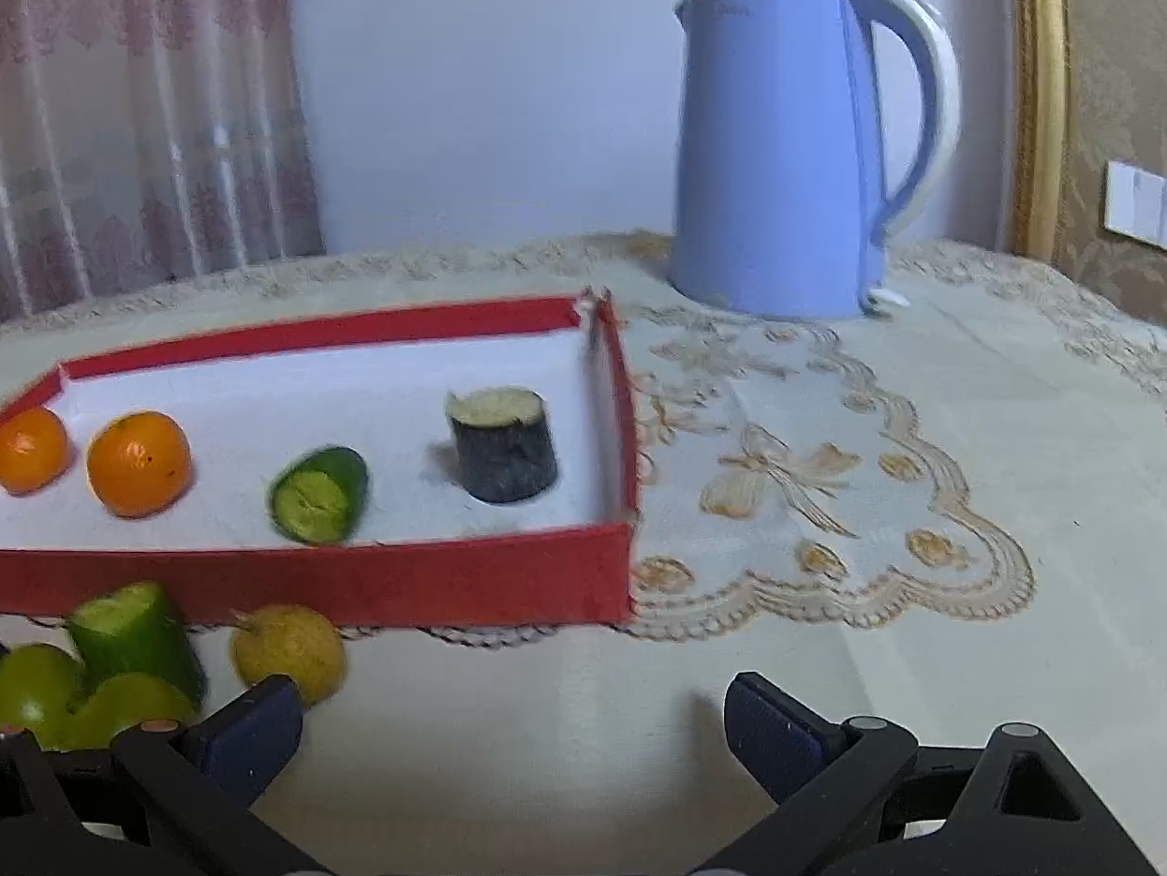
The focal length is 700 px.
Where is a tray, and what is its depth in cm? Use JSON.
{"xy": [259, 580], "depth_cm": 18.5}
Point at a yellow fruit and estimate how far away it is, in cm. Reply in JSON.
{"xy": [289, 651], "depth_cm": 16.5}
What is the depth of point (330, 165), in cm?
121.0
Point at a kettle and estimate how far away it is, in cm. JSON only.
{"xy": [787, 143], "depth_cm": 35.8}
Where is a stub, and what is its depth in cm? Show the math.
Pixel: (505, 445)
Opposite edges: (492, 388), (513, 503)
Size in the image = sqrt((513 - 492)^2 + (503 - 388)^2) = 117 px
Physical size: about 4.2 cm
Distance = focal length * physical size / size in the image = 700 * 4.2 / 117 = 25.1 cm
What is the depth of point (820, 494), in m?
0.240
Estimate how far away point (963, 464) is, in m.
0.250
